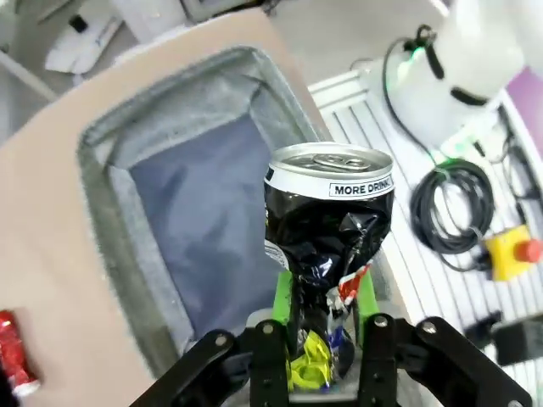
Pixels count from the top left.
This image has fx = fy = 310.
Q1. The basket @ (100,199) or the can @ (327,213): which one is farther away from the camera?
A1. basket

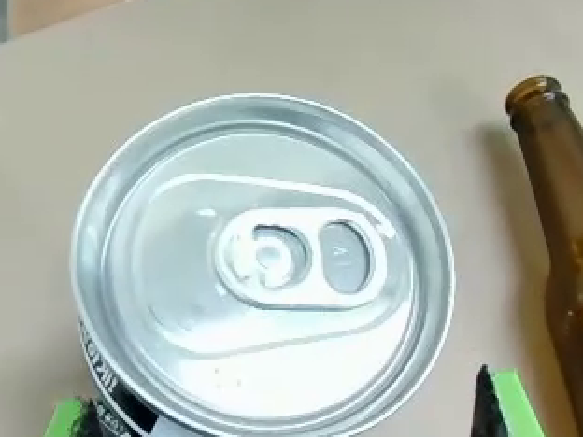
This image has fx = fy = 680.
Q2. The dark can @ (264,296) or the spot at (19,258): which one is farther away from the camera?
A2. spot at (19,258)

